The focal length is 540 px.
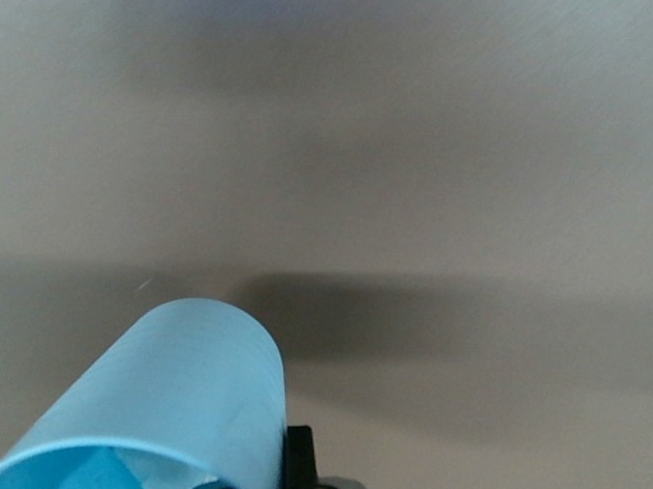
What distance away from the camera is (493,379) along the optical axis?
0.208 metres

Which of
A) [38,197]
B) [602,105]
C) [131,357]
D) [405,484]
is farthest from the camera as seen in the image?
[405,484]

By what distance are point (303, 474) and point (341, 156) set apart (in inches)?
3.93

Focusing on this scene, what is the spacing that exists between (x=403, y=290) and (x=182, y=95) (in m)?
0.103

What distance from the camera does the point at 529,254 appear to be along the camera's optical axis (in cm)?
18.4

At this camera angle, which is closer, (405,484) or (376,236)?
(376,236)

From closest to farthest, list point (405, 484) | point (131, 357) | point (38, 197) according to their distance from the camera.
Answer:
1. point (131, 357)
2. point (38, 197)
3. point (405, 484)

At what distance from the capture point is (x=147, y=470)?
6.88 inches

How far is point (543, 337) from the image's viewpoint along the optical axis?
0.196m

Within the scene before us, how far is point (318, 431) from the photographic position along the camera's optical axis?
0.775 ft

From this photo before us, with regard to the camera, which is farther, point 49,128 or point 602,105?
point 49,128

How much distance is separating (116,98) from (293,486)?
140 mm

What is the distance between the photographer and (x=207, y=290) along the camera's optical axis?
214mm

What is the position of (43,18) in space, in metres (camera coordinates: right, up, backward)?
(-0.094, 0.075, -0.178)

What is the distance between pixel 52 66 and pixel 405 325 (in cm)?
15.6

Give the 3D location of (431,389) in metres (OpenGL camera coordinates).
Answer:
(0.042, -0.058, -0.215)

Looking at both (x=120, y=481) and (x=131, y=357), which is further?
(x=120, y=481)

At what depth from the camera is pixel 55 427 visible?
0.373 feet

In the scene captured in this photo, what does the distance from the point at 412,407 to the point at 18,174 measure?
0.594 ft

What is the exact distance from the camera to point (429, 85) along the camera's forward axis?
0.166 metres

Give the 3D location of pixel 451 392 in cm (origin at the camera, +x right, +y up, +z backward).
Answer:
(5.0, -5.9, -21.4)

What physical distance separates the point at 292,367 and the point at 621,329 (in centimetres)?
12.5

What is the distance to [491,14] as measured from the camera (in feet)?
0.507
